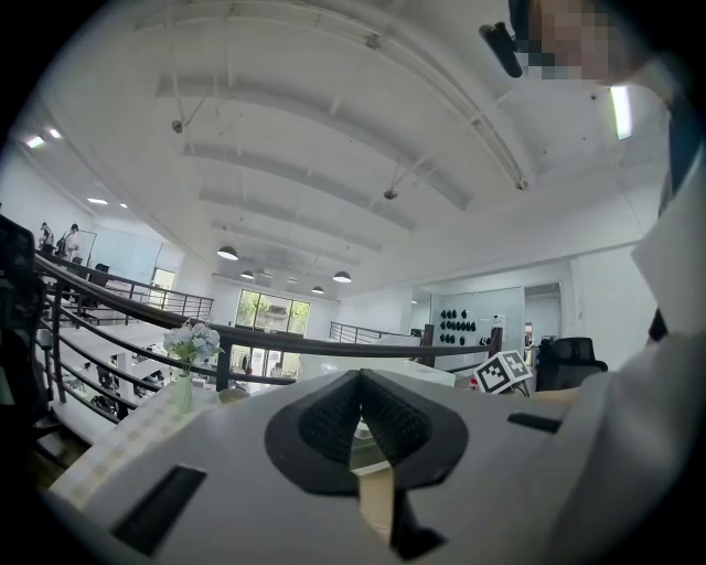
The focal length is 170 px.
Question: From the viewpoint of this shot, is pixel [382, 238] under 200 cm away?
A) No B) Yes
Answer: A

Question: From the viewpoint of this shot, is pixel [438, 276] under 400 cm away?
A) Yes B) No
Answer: A

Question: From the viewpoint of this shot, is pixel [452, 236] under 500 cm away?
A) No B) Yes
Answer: B

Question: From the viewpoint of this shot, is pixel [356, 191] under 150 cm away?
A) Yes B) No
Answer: B

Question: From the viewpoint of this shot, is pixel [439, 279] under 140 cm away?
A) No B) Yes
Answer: A

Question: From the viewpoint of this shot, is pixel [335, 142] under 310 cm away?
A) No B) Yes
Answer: B

